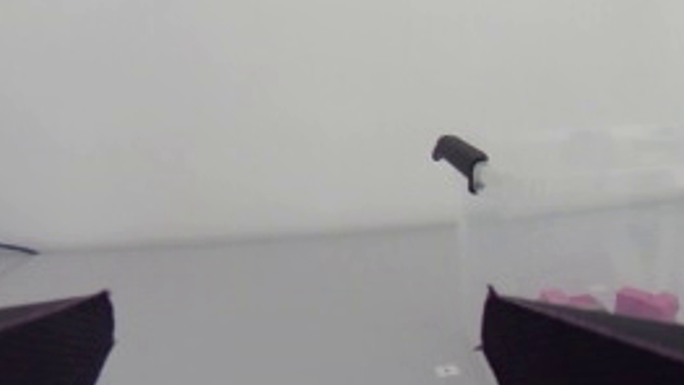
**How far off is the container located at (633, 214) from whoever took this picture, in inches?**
13.5 inches

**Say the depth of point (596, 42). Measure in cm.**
81.4 centimeters

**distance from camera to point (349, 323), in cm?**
55.2 centimeters

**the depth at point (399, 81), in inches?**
30.9 inches

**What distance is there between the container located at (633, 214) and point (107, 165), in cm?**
65.1 centimeters

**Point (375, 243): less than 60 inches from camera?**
yes

